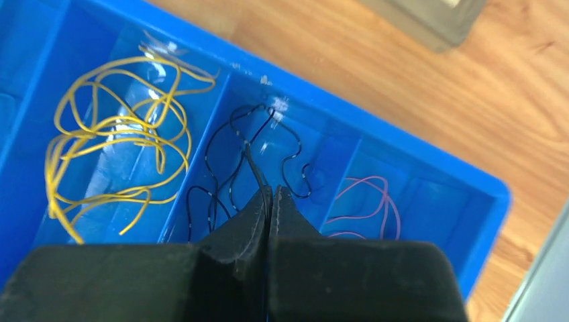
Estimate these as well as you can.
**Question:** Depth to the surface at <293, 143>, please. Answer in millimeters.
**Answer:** Roughly 219 millimeters.

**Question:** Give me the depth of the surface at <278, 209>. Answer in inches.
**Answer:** Roughly 4.2 inches.

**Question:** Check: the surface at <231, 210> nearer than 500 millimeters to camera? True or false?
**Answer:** True.

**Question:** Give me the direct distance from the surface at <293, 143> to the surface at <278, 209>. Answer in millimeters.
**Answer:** Roughly 116 millimeters.

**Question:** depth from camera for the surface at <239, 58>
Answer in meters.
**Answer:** Roughly 0.128 meters.

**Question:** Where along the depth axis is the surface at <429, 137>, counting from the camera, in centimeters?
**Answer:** Roughly 24.4 centimeters.

